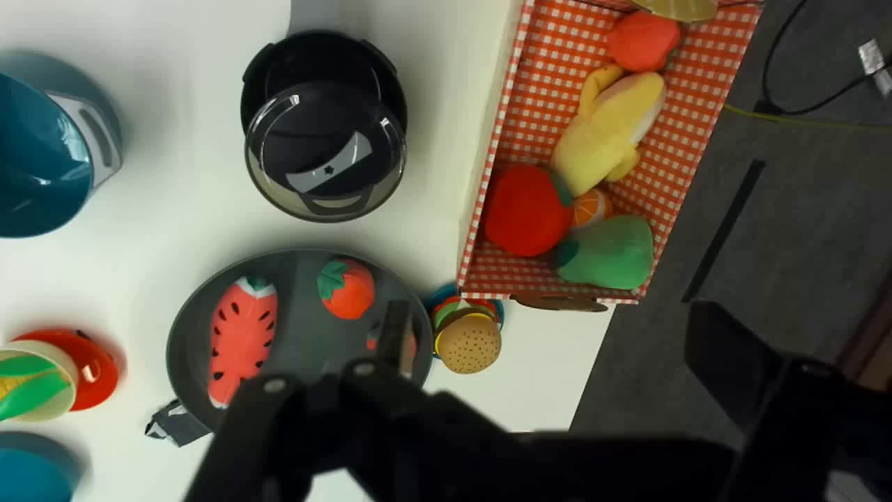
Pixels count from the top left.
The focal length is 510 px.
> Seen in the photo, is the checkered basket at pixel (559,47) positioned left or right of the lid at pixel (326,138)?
right
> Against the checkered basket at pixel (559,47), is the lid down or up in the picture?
down
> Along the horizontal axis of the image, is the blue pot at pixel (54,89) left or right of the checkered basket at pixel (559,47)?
left
